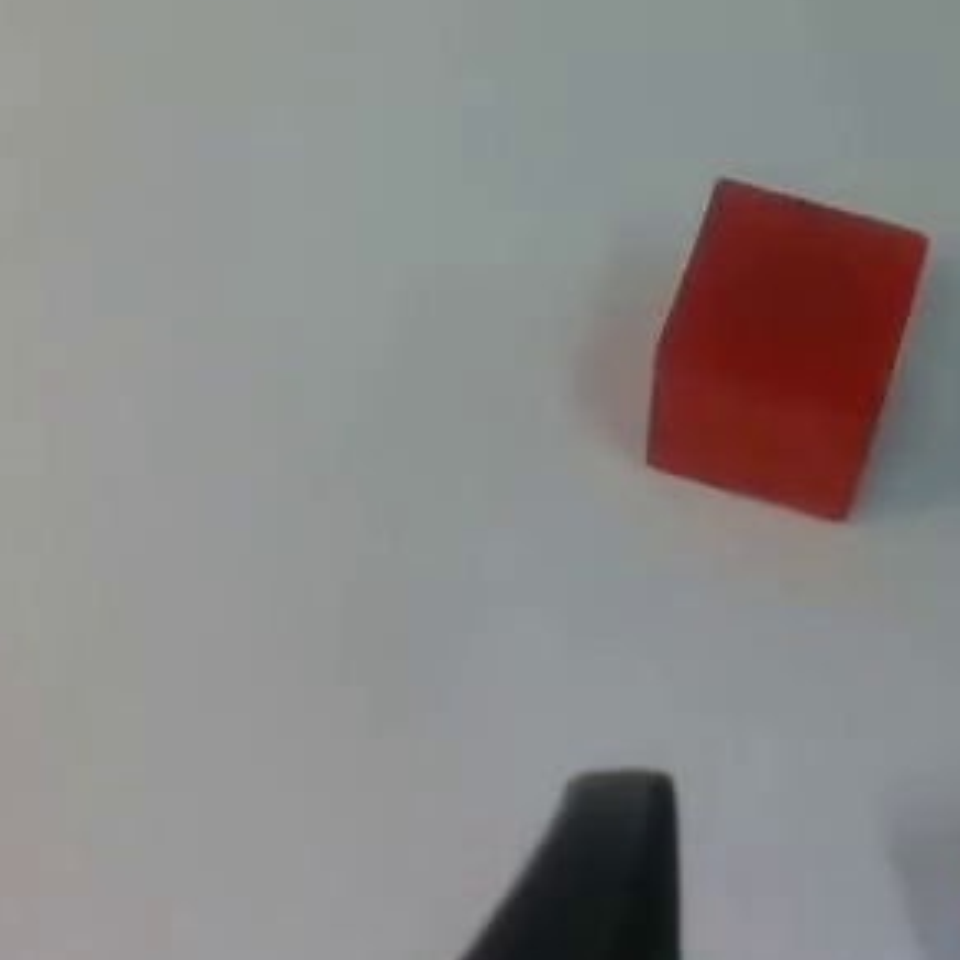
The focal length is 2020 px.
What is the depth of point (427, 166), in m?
0.505
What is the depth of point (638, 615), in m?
0.444
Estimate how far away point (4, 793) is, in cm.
41.2
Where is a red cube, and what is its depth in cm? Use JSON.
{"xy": [780, 341], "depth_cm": 42.7}
